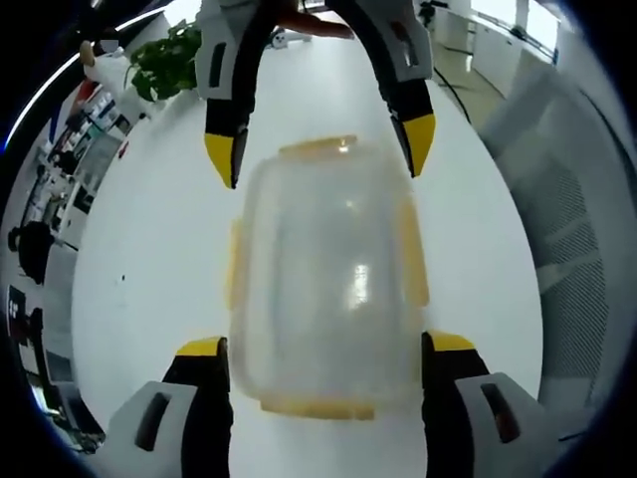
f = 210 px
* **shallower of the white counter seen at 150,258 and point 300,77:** The white counter seen at 150,258.
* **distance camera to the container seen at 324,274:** 176mm.
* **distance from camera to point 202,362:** 70mm.
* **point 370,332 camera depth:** 155mm.
